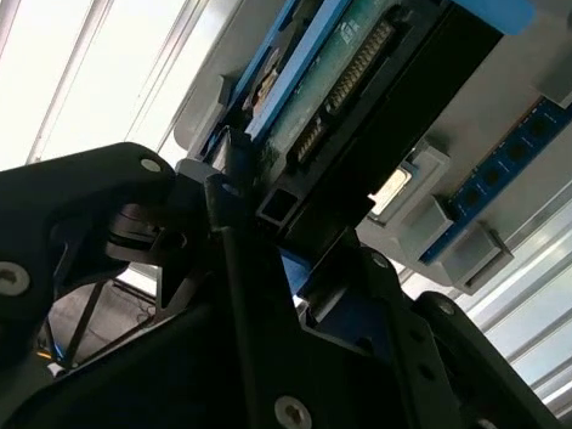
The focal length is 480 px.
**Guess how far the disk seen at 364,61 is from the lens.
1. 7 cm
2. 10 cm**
2

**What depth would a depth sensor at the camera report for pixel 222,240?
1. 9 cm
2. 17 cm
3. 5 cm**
1

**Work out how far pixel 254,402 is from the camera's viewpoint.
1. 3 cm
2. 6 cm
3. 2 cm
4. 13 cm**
2

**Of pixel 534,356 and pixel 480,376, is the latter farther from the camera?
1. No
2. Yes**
1

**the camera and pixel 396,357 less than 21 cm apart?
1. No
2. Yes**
2

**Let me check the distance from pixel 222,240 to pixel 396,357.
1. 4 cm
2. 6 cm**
1

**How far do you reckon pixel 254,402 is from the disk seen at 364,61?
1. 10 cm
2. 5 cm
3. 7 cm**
3

